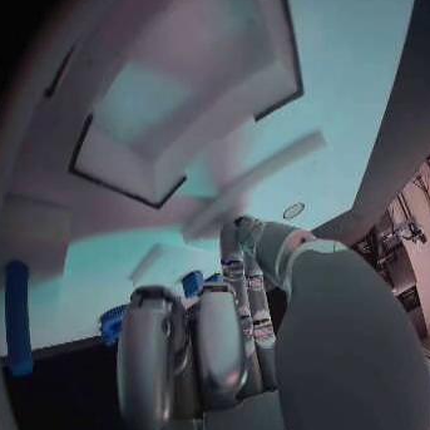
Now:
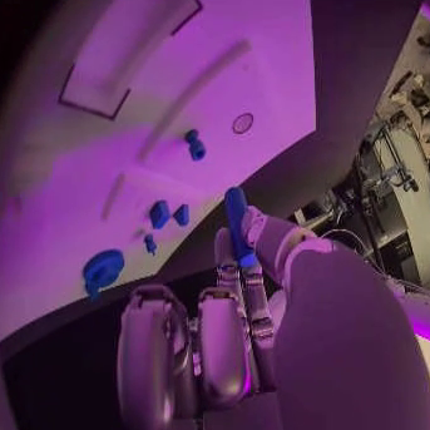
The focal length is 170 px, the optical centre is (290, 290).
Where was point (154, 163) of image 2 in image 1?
[196, 241]
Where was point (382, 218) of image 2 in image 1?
[393, 271]
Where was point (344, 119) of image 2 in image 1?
[376, 197]
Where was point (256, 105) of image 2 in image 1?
[309, 194]
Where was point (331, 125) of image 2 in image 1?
[364, 203]
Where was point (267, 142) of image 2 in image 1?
[307, 221]
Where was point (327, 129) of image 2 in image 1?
[359, 206]
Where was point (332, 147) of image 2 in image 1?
[360, 218]
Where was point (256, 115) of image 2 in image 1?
[307, 204]
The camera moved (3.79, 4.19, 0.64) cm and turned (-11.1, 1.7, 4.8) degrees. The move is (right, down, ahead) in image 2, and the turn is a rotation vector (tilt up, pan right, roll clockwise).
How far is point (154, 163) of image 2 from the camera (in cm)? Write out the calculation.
In image 1: (196, 241)
Lens distortion: too large to triangulate
Depth: about 10.4 cm
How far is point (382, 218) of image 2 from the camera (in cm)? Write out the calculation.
In image 1: (393, 271)
Lens distortion: too large to triangulate
Depth: about 127.9 cm
